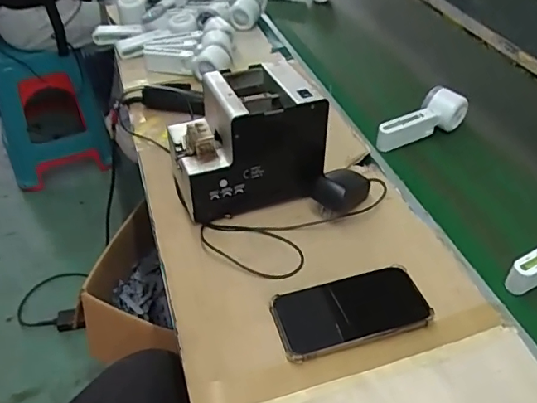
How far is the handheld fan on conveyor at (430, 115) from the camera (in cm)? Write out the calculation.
Edge pixels: (380, 151), (462, 95)
Real size ≈ 15.8 cm
Size in pixels = √((462 - 380)² + (151 - 95)²) = 99 px
Focal length ≈ 500 px
Distance = focal length · real size / size in pixels = 500 · 15.8 / 99 = 79.8 cm
